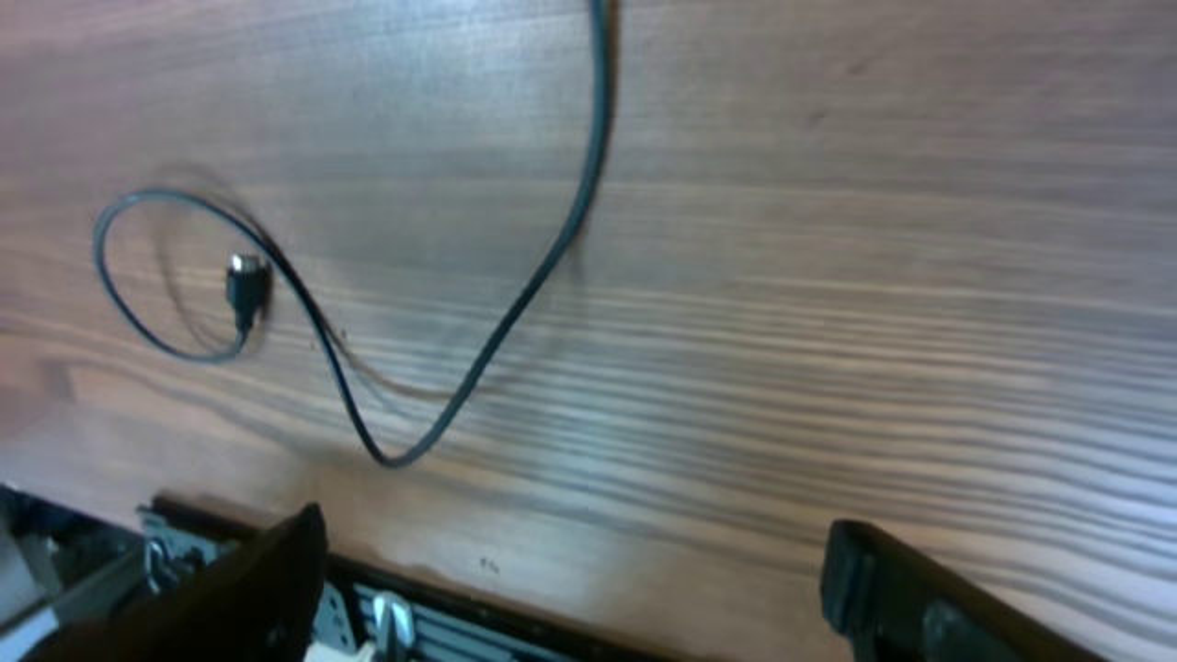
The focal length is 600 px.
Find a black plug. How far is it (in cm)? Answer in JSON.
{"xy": [247, 278], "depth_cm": 35.2}
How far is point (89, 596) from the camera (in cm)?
210.3
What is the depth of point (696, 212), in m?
0.24
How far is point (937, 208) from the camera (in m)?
0.21
